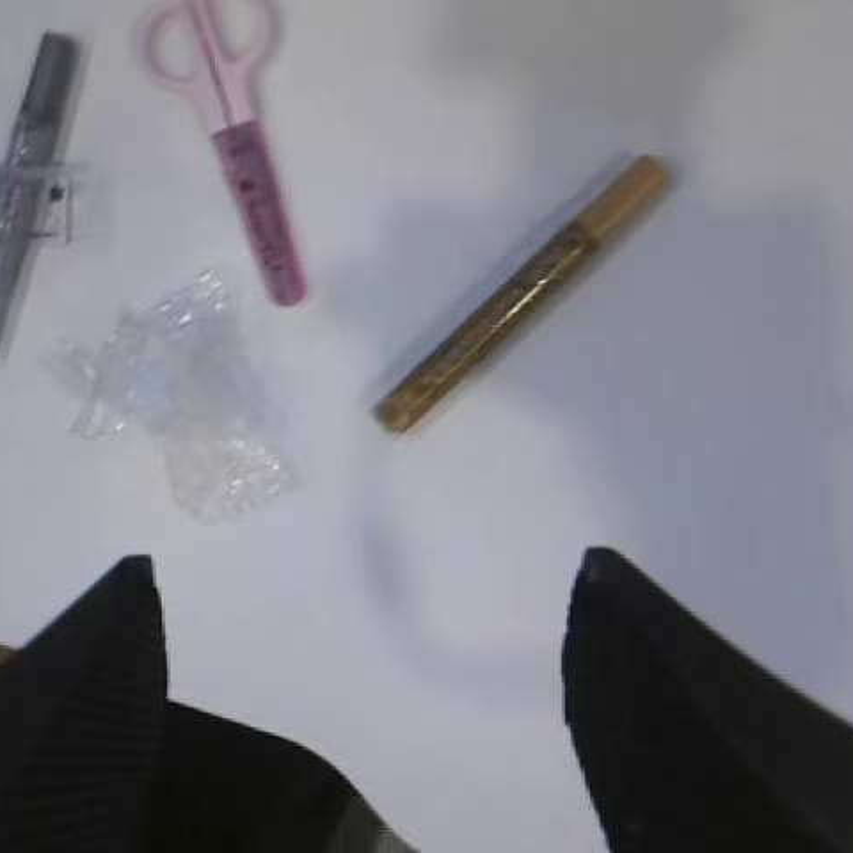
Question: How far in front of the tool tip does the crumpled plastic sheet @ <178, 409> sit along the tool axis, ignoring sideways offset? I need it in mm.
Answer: 196

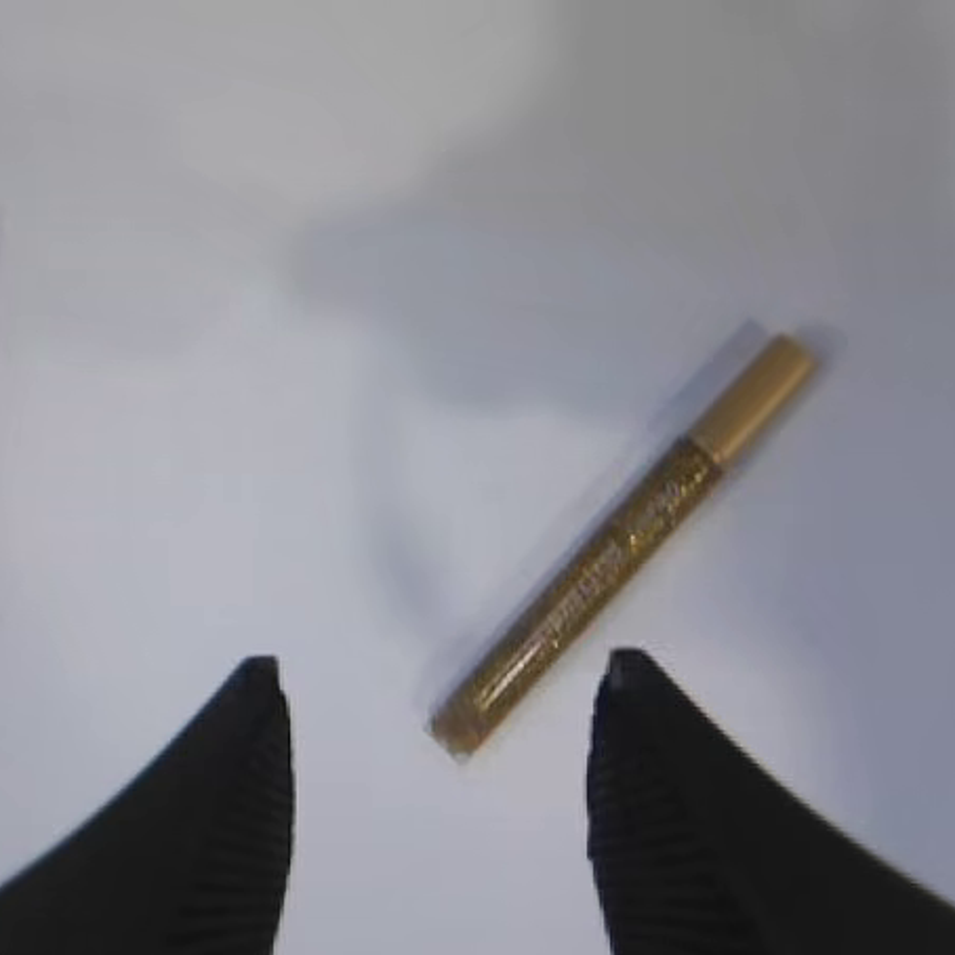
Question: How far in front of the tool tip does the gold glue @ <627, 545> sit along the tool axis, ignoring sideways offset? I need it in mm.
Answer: 117

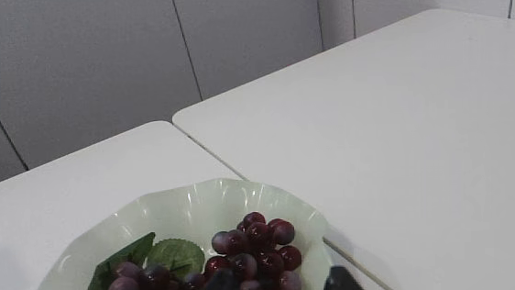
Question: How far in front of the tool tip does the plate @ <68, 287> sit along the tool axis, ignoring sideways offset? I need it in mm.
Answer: 186

